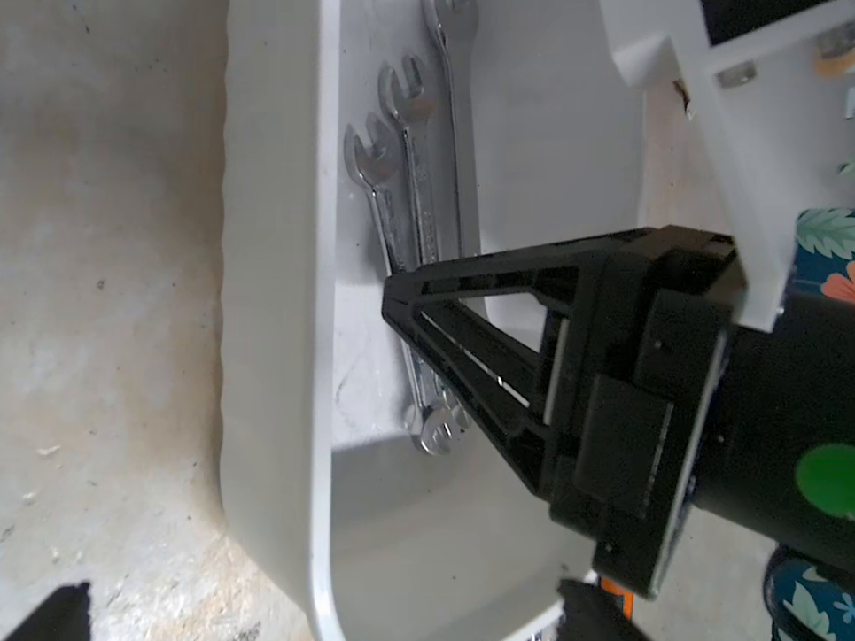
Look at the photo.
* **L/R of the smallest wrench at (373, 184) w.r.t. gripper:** Right.
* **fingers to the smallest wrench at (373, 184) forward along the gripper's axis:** 14.9 cm.
